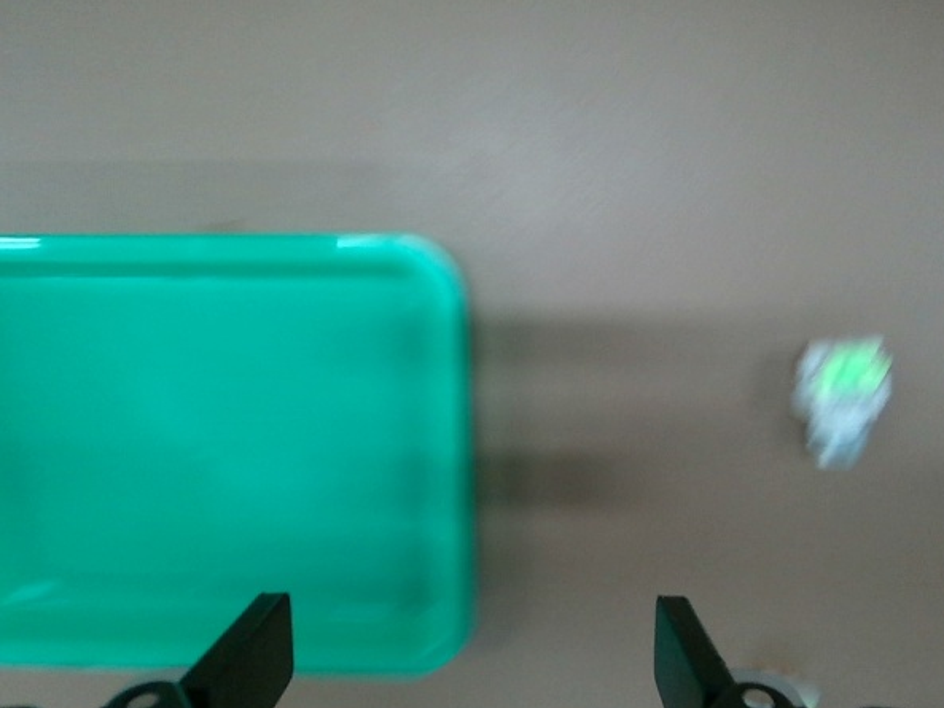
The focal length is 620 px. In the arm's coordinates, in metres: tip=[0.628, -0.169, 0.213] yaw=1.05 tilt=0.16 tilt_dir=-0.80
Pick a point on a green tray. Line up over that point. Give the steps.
Green tray: pixel (234, 412)
Where the gripper would land: (512, 393)
Offset right in the picture ≈ -0.172 m
Offset up in the picture ≈ -0.011 m
Picture right, in the arm's axes = (cos(yaw), sin(yaw)) = (cos(1.05), sin(1.05)) = (0.498, 0.867)
Picture up, in the arm's axes = (-sin(yaw), cos(yaw)) = (-0.867, 0.498)
Move = offset right × picture right + offset up × picture up = -0.172 × (0.498, 0.867) + (-0.011) × (-0.867, 0.498) = (-0.076, -0.155) m
New position = tip + move = (0.628, -0.169) + (-0.076, -0.155) = (0.552, -0.324) m
Distance to move = √((-0.076)² + (-0.155)²) = 0.173 m
Lined up to begin with (within 0.02 m)? 0.173 ≥ 0.02, so no
